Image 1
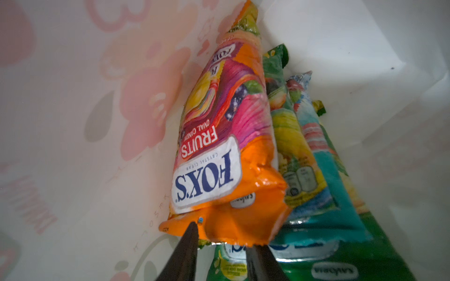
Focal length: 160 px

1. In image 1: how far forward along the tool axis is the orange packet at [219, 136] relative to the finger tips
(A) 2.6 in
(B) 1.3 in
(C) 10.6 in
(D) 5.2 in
(B) 1.3 in
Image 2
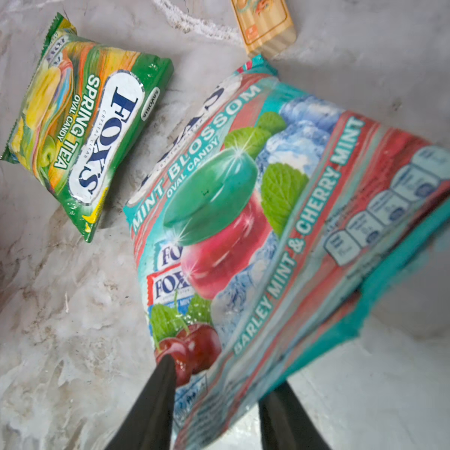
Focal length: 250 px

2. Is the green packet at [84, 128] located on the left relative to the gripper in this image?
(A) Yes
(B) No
(A) Yes
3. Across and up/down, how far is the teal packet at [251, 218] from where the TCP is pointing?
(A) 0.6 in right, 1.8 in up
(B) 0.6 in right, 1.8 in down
(A) 0.6 in right, 1.8 in up
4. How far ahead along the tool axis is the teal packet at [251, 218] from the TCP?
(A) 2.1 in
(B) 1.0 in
(B) 1.0 in
